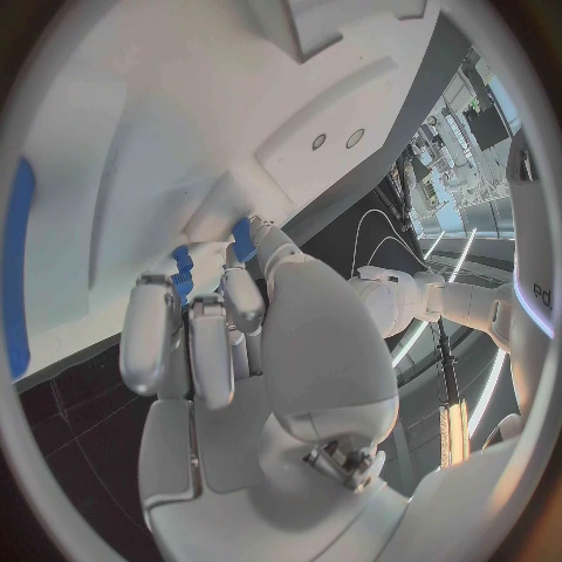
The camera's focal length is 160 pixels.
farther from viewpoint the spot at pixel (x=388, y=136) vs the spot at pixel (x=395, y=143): spot at pixel (x=395, y=143)
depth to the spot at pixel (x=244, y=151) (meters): 0.079
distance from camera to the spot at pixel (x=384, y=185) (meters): 0.575
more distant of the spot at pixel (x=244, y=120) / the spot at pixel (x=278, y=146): spot at pixel (x=278, y=146)
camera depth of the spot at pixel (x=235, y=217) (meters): 0.123
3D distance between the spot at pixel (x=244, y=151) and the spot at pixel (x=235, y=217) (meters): 0.050
